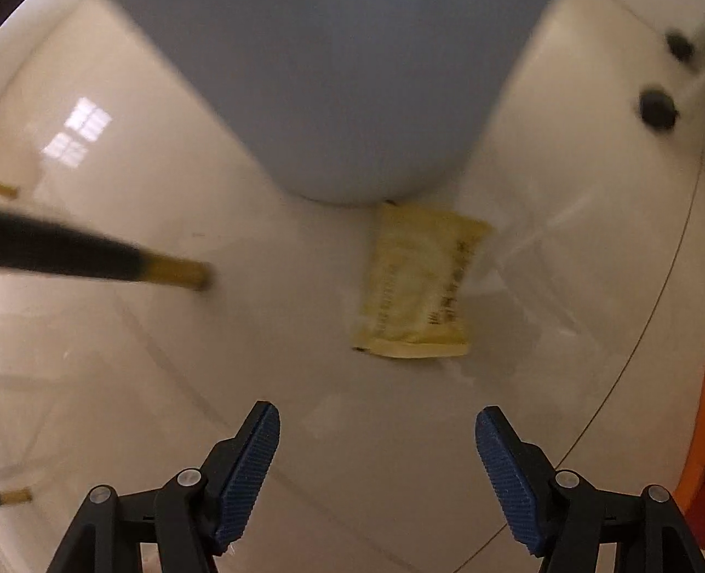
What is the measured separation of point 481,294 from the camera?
192 mm

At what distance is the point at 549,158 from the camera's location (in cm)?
20.4

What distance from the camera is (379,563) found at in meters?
0.167

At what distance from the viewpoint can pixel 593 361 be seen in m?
0.175

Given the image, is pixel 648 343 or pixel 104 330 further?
pixel 104 330

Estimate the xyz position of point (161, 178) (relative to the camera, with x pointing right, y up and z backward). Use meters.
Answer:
(-0.148, 0.086, -0.228)

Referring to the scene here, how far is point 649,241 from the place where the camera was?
0.182 metres

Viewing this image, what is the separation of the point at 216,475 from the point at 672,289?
293 millimetres

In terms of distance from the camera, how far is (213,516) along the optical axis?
0.061 meters

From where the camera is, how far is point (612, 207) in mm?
191

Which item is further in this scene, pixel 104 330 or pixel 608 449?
pixel 104 330

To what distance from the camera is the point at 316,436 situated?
7.35 inches

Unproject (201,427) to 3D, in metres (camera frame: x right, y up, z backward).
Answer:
(-0.096, -0.084, -0.187)

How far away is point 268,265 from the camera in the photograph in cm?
20.7

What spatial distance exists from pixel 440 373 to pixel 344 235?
0.098 metres

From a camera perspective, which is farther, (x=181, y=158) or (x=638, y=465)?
(x=181, y=158)

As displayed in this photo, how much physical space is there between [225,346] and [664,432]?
31.3 centimetres

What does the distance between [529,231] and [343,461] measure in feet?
0.597

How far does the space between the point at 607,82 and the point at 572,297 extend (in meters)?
0.218

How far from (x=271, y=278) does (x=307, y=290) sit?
24 mm

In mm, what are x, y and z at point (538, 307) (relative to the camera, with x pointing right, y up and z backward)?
(112, -11, -187)
